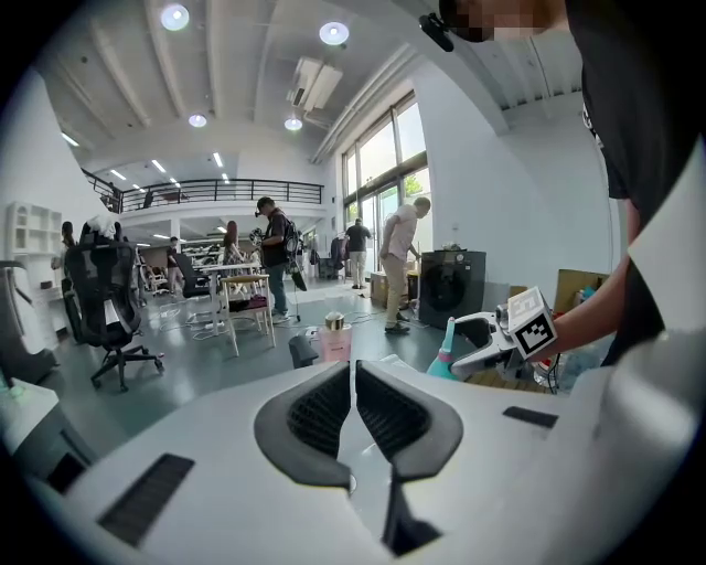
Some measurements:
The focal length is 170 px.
Checking: how far is the spot at pixel (435, 238) from my camera right now? Give it in m. Leave out the unit. 2.69
How far into the scene is the spot at pixel (464, 141), counting from the camera? Give it in m. Leave out the unit. 1.86
What's the camera's distance to the spot at pixel (447, 144)? Give it in m. Leave out the unit. 2.11
Say which is more distant from the camera: the spot at pixel (438, 306) or the spot at pixel (365, 141). spot at pixel (365, 141)
what depth is the spot at pixel (218, 319) at
Give it in m. Leave out the unit. 1.98
please estimate depth for the spot at pixel (436, 286)
Give it in m. Leave out the unit. 1.88
